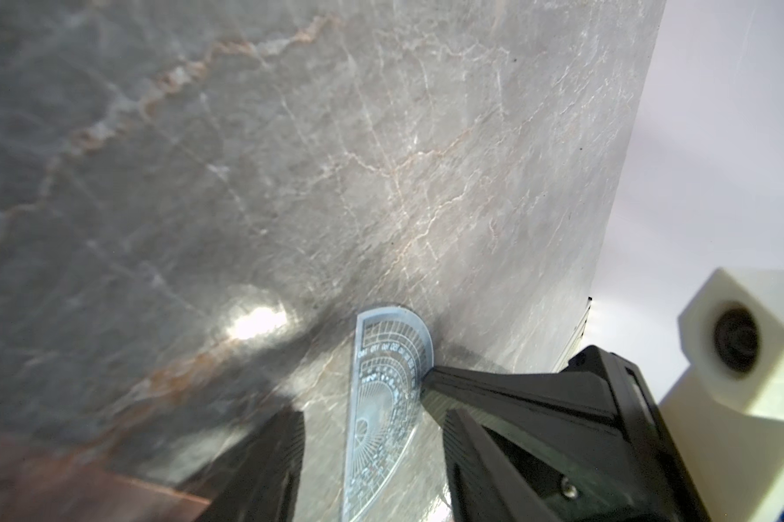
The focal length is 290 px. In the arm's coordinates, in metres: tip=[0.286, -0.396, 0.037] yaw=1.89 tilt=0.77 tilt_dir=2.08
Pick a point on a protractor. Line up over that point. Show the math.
Protractor: pixel (388, 408)
Where the gripper would land: (333, 393)
Error right in the image ≈ 0.029 m
Error up in the image ≈ -0.026 m
Image right, in the arm's axes = (cos(yaw), sin(yaw)) = (cos(1.89), sin(1.89)) = (-0.314, 0.949)
Image up, in the arm's axes = (-sin(yaw), cos(yaw)) = (-0.949, -0.314)
Move = error right * image right + error up * image up = 0.029 * (-0.314, 0.949) + (-0.026) * (-0.949, -0.314) = (0.016, 0.036) m
Goal = tip + move = (0.286, -0.396) + (0.016, 0.036) = (0.302, -0.360) m
Length of the move = sqrt(0.016^2 + 0.036^2) = 0.039 m
Lined up to begin with (within 0.02 m)? 0.039 >= 0.02, so no
